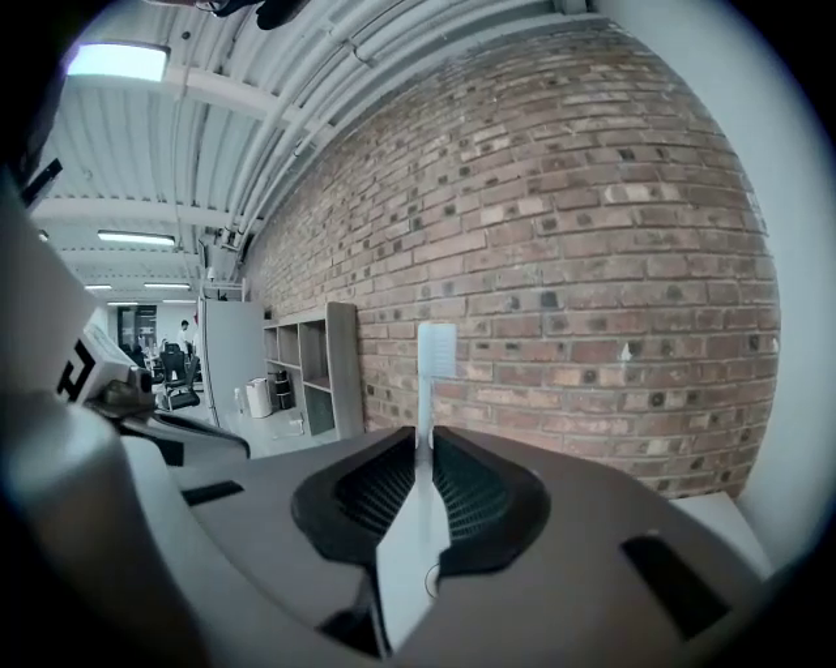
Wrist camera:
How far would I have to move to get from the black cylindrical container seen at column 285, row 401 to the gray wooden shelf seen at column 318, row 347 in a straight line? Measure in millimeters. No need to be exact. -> I'd say 590 mm.
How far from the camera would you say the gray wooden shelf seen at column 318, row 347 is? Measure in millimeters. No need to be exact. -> Around 850 mm.
